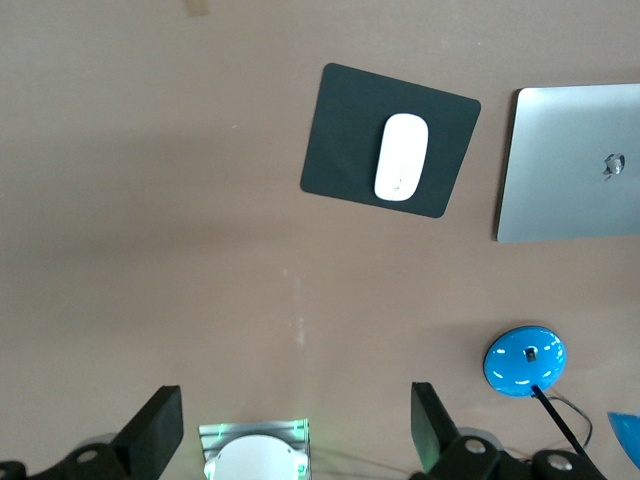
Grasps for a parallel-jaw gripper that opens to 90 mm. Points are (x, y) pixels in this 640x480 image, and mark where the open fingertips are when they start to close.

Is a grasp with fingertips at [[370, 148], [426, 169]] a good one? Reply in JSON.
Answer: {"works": true}

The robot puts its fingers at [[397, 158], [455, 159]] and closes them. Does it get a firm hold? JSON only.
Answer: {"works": false, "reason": "finger_hits_object"}

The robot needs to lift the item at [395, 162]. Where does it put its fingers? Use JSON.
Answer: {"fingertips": [[369, 155], [427, 162]]}

